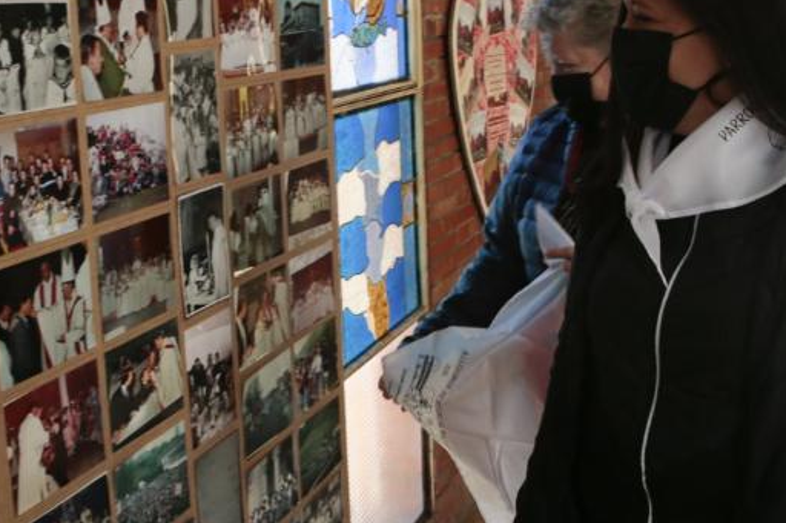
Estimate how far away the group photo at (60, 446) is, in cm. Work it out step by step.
Opposite edges: (92, 361), (18, 513)
Actual span ~ 26.6 cm
Span in pixels = sqrt((92 - 18)**2 + (513 - 361)**2) = 169 px
Focal length ~ 1120 px
Depth = focal length * actual span / span in pixels = 1120 * 26.6 / 169 = 176.3 cm
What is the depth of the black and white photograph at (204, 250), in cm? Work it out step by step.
Opposite edges: (201, 191), (209, 305)
Actual span ~ 22.2 cm
Span in pixels = sqrt((209 - 201)**2 + (305 - 191)**2) = 114 px
Depth = focal length * actual span / span in pixels = 1120 * 22.2 / 114 = 218.1 cm
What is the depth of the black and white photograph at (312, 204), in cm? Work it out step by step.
Opposite edges: (307, 164), (311, 243)
Actual span ~ 18.2 cm
Span in pixels = sqrt((311 - 307)**2 + (243 - 164)**2) = 79 px
Depth = focal length * actual span / span in pixels = 1120 * 18.2 / 79 = 258.0 cm
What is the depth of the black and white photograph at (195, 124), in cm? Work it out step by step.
Opposite edges: (190, 52), (197, 179)
Actual span ~ 23.9 cm
Span in pixels = sqrt((197 - 190)**2 + (179 - 52)**2) = 127 px
Depth = focal length * actual span / span in pixels = 1120 * 23.9 / 127 = 210.8 cm
